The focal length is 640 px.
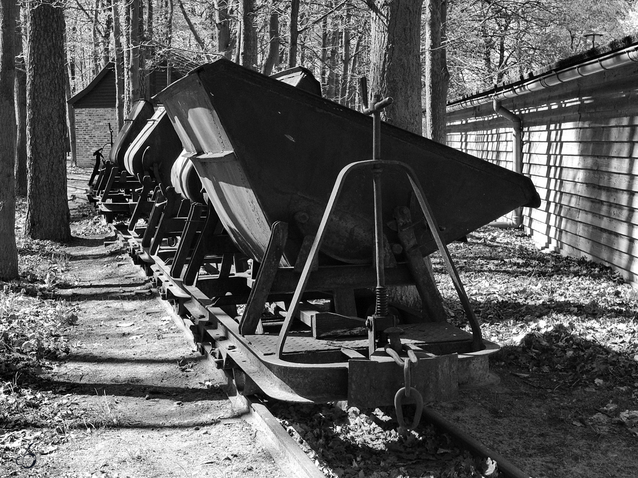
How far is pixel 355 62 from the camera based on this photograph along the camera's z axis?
95.7ft

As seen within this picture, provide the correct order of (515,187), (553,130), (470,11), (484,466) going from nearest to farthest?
(484,466), (515,187), (553,130), (470,11)

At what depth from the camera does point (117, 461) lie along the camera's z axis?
3781 mm

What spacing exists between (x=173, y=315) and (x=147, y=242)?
2.80 m

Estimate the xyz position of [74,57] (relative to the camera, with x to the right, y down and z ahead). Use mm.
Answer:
(-15306, -11376, 40406)

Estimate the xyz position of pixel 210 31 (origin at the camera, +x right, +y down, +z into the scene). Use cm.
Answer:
(-418, -803, 2494)

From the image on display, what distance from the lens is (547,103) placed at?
37.2 ft

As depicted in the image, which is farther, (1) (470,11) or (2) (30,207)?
(1) (470,11)

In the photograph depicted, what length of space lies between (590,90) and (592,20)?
2681 cm

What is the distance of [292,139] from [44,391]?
2776 mm

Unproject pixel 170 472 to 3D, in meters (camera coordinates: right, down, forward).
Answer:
(-0.85, 1.33, 3.68)

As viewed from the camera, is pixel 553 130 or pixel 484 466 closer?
pixel 484 466

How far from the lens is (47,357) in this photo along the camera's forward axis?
5750 millimetres

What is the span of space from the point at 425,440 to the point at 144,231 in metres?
8.44

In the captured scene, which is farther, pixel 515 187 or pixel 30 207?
pixel 30 207

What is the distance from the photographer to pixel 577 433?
4375 mm

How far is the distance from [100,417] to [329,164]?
234 centimetres

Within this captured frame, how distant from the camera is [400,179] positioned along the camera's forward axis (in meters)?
4.32

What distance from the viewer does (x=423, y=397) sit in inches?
143

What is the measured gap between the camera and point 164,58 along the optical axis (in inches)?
864

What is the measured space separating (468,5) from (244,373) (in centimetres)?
1683

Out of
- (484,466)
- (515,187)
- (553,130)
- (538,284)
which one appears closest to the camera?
(484,466)

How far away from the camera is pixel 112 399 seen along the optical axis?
15.9 feet
